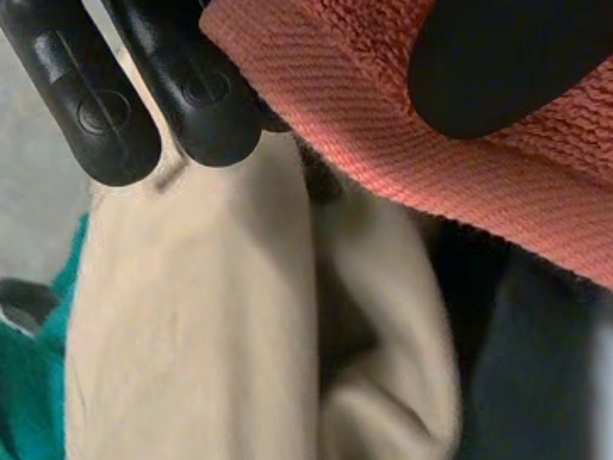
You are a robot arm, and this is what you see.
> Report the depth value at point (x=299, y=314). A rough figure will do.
Point (x=299, y=314) sits about 13 cm away.
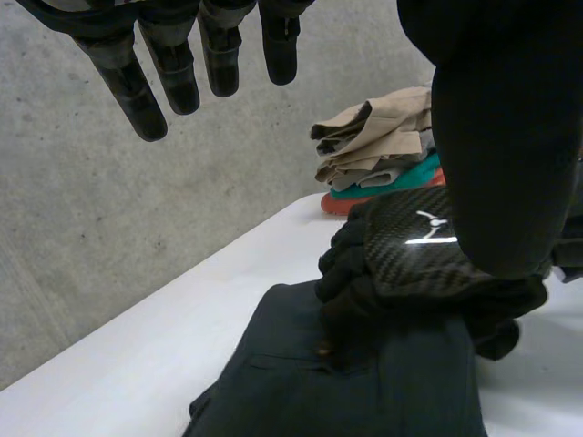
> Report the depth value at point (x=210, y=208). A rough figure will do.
Point (x=210, y=208) sits about 79 cm away.
